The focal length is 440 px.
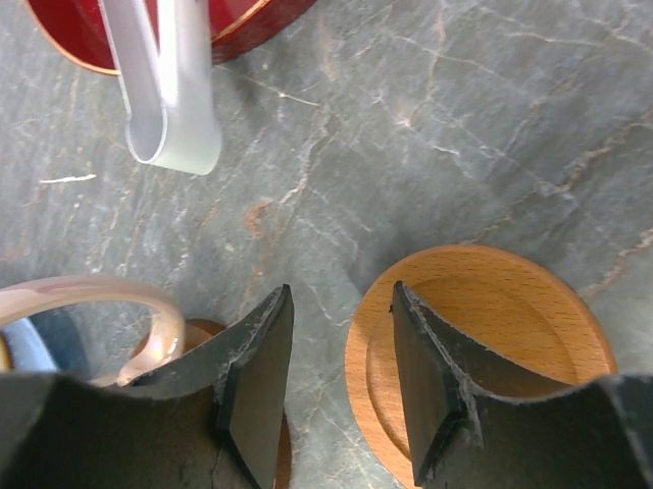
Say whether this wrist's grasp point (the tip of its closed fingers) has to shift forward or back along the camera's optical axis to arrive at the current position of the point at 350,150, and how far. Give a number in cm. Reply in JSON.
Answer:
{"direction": "forward", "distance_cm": 2.1}

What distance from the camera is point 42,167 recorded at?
12.20 inches

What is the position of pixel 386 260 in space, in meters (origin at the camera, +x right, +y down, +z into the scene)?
(0.022, 0.006, 0.163)

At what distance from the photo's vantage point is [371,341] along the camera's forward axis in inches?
6.17

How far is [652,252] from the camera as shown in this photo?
0.382 ft

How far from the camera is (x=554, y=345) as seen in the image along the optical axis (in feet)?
0.400

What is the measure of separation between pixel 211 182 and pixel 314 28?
8.5 centimetres

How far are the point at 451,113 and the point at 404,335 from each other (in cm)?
7.9

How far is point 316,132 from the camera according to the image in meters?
0.179

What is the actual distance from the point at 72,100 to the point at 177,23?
16.9 centimetres

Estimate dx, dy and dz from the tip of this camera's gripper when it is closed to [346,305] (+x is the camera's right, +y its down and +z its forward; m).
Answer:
(0.002, 0.007, 0.024)

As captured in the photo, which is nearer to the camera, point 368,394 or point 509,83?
point 509,83

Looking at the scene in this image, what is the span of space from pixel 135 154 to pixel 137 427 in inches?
5.09

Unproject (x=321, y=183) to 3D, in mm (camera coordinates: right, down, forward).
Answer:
(-2, -24, 178)

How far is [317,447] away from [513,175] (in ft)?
0.438

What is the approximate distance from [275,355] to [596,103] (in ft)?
0.373

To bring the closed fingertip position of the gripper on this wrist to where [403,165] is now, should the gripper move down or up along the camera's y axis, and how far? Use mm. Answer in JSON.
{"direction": "up", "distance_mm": 46}

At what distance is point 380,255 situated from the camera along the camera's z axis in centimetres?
16.5

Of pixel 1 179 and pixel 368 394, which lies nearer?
pixel 368 394

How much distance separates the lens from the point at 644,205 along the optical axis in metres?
0.117

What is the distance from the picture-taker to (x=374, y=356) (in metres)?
0.157

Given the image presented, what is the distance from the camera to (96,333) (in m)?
0.279

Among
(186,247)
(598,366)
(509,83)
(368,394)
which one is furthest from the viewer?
(186,247)

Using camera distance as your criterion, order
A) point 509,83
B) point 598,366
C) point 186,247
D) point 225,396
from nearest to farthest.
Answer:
1. point 225,396
2. point 598,366
3. point 509,83
4. point 186,247

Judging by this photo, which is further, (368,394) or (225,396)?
(368,394)

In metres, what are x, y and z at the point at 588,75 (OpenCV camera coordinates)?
(0.076, -0.049, 0.124)

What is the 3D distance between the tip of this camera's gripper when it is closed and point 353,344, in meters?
0.022
